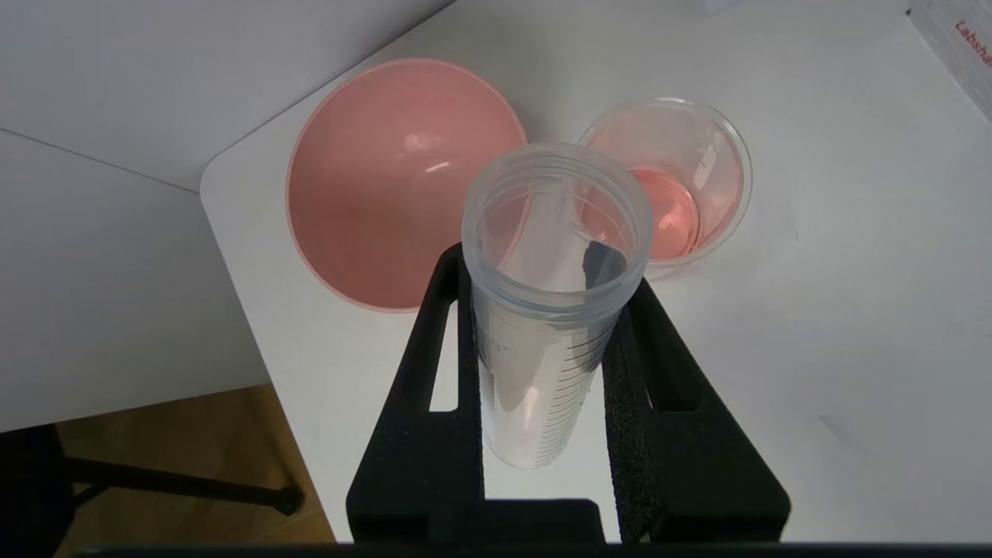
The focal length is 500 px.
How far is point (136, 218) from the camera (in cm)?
41.3
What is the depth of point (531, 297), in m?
0.091
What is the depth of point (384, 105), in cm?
32.0
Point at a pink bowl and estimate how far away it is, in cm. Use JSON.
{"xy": [415, 125], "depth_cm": 33.7}
